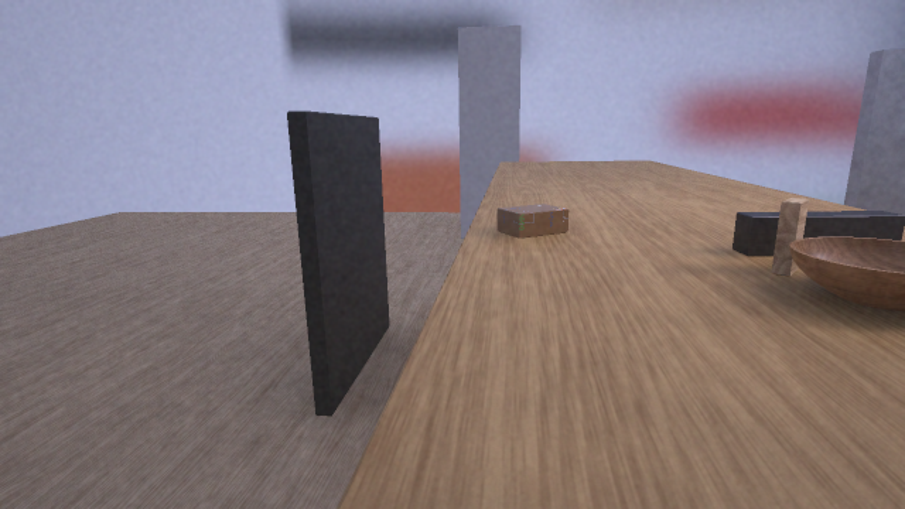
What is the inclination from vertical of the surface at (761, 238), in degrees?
0°
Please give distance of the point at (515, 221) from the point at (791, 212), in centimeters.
24.2 centimetres
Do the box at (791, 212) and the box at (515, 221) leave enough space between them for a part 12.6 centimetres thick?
yes
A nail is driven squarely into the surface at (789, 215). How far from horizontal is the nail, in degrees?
0°
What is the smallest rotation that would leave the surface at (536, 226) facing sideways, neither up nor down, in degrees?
0°
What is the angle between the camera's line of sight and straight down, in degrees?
76°
